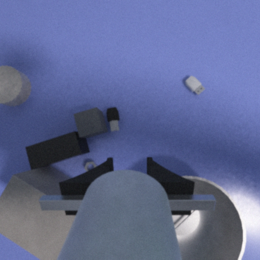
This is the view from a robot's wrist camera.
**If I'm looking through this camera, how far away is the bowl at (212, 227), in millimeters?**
219 millimeters

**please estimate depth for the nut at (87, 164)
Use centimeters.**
24.0 centimeters

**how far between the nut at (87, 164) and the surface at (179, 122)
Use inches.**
5.9 inches

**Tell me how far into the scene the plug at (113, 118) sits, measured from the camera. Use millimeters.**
239 millimeters

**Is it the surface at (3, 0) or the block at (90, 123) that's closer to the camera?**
the block at (90, 123)

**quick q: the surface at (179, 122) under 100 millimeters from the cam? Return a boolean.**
false

